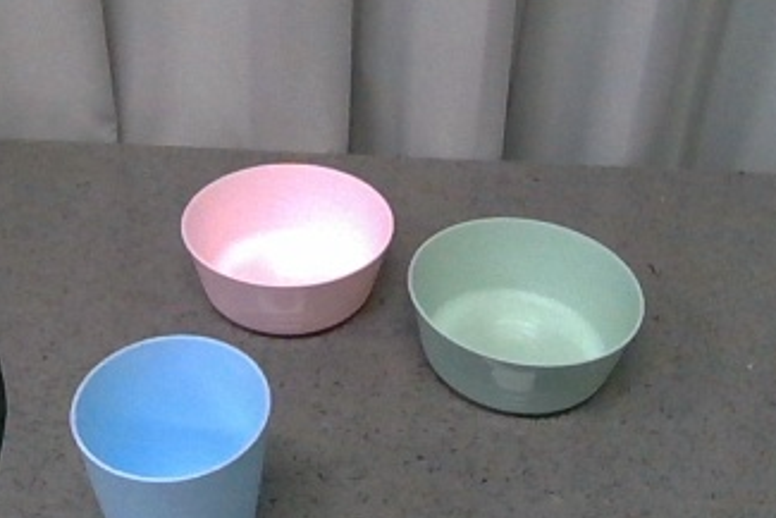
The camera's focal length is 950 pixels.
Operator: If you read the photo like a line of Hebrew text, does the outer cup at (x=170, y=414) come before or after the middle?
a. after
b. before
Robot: a
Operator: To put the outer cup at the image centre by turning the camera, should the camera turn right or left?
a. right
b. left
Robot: b
